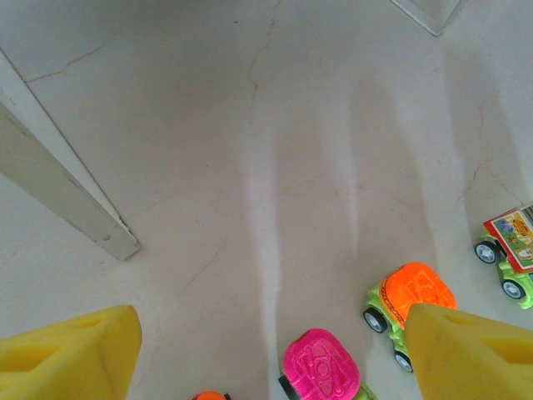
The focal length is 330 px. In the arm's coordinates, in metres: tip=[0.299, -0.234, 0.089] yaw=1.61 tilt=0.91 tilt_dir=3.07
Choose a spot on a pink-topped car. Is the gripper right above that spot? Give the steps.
Pink-topped car: pixel (321, 370)
Where the gripper would land: (253, 336)
Gap right in the picture ≈ 0.024 m
Gap up in the picture ≈ -0.014 m
Picture right, in the arm's axes = (cos(yaw), sin(yaw)) = (cos(1.61), sin(1.61)) = (-0.039, 0.999)
Picture up, in the arm's axes = (-sin(yaw), cos(yaw)) = (-0.999, -0.039)
Move = gap right × picture right + gap up × picture up = 0.024 × (-0.039, 0.999) + (-0.014) × (-0.999, -0.039) = (0.013, 0.025) m
Goal = tip + move = (0.299, -0.234) + (0.013, 0.025) = (0.312, -0.209) m
Distance to move = √(0.013² + 0.025²) = 0.028 m
Lined up (within 0.02 m)? 0.028 ≥ 0.02, so no
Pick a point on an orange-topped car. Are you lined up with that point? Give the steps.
Orange-topped car: pixel (413, 283)
Where the gripper would land: (253, 336)
Gap right in the picture ≈ 0.067 m
Gap up in the picture ≈ 0.018 m
Picture right, in the arm's axes = (cos(yaw), sin(yaw)) = (cos(1.61), sin(1.61)) = (-0.039, 0.999)
Picture up, in the arm's axes = (-sin(yaw), cos(yaw)) = (-0.999, -0.039)
Move = gap right × picture right + gap up × picture up = 0.067 × (-0.039, 0.999) + 0.018 × (-0.999, -0.039) = (-0.021, 0.066) m
Goal = tip + move = (0.299, -0.234) + (-0.021, 0.066) = (0.278, -0.168) m
Distance to move = √((-0.021)² + 0.066²) = 0.069 m
Lined up (within 0.02 m)? 0.069 ≥ 0.02, so no
